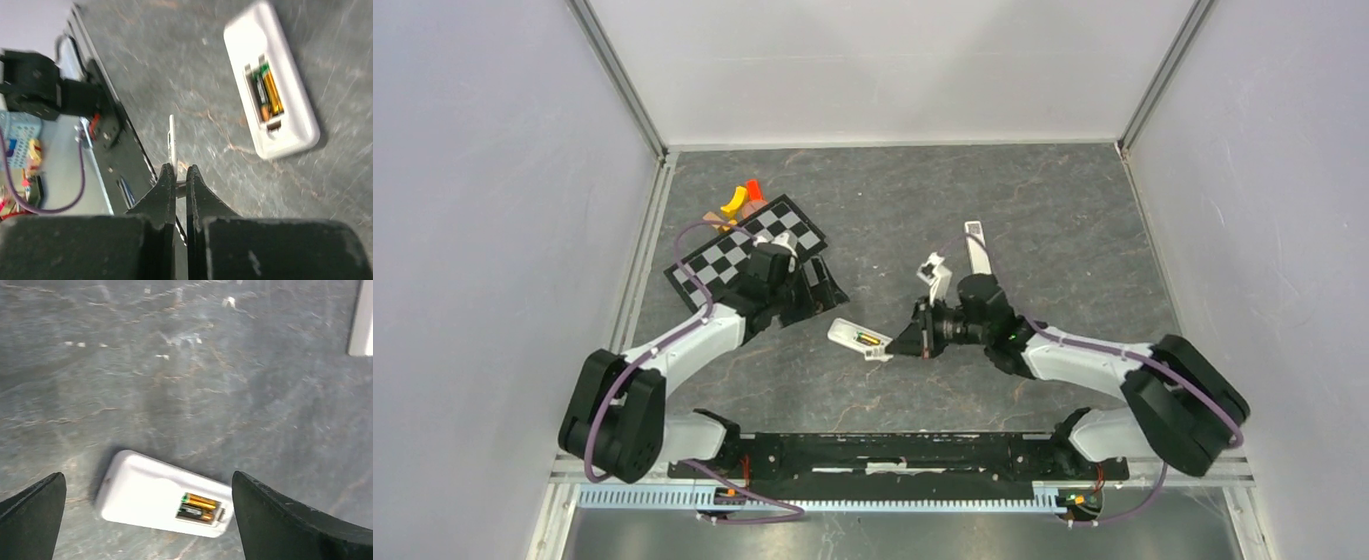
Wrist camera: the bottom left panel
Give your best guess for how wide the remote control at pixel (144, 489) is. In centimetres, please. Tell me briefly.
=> The remote control at pixel (144, 489): about 4.6 cm.
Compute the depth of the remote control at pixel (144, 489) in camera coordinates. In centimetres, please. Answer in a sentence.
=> The camera is 19.8 cm from the remote control at pixel (144, 489).
